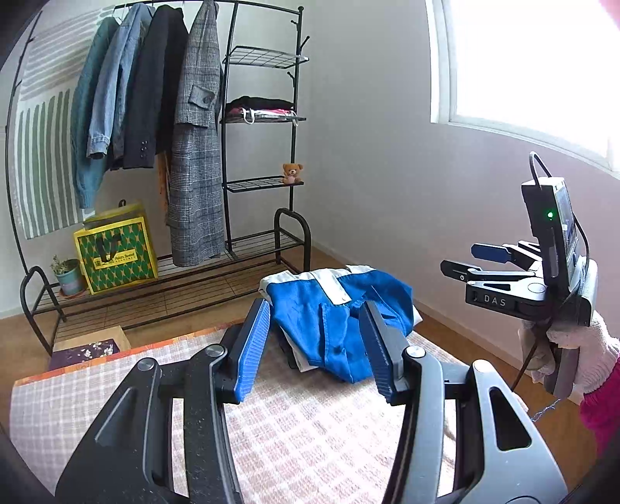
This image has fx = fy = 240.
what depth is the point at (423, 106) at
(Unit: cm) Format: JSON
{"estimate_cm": 85.5}
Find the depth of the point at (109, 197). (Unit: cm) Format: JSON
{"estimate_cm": 80.9}
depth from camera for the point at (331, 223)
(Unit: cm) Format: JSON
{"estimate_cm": 155.4}
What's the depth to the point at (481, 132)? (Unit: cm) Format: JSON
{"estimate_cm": 69.8}
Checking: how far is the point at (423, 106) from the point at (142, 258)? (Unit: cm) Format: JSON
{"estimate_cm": 135.2}
